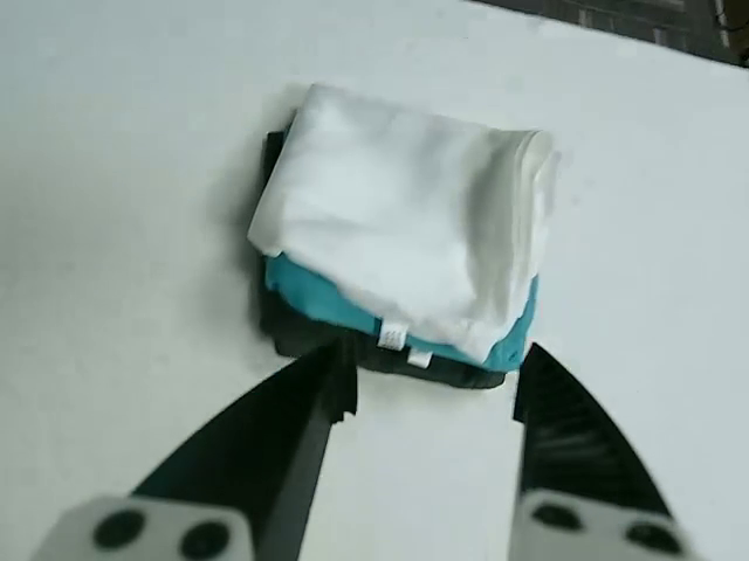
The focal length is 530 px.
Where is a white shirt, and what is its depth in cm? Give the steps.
Pixel: (410, 222)
Opposite edges: (281, 153), (541, 260)
Size in pixels = √((541 - 281)² + (260 - 153)²) = 281 px
Actual size ≈ 16.2 cm
Depth = focal length × actual size / size in pixels = 530 × 16.2 / 281 = 30.6 cm
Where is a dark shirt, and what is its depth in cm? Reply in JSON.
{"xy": [307, 332], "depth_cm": 30.1}
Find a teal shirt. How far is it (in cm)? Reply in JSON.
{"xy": [317, 298], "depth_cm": 28.2}
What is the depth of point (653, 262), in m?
0.401
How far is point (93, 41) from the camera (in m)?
0.333
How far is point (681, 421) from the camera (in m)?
0.381
